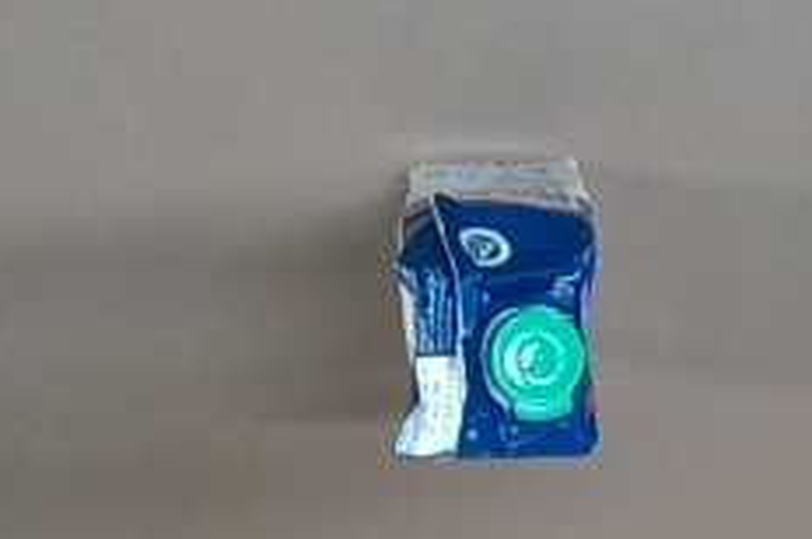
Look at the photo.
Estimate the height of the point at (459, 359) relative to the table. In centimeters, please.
20.0cm

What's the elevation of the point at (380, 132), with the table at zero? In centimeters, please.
0.0cm

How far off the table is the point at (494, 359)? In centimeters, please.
20.0cm

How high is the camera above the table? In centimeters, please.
61.6cm

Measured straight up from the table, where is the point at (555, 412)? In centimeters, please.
20.1cm

